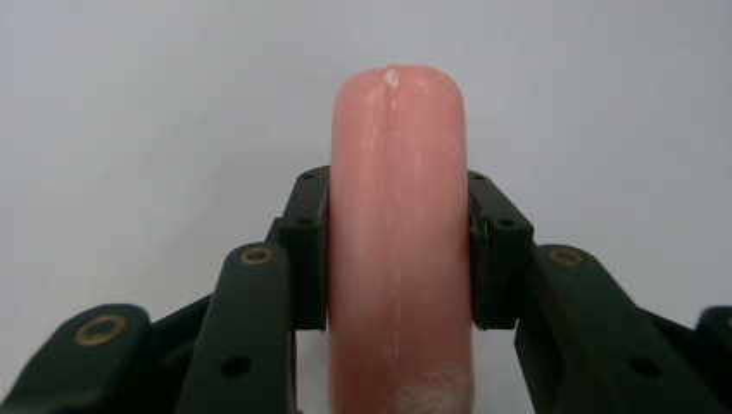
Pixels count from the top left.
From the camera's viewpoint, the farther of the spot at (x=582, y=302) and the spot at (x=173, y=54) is the spot at (x=173, y=54).
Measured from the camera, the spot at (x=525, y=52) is 16 centimeters away.
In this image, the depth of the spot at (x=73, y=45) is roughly 16 centimeters.
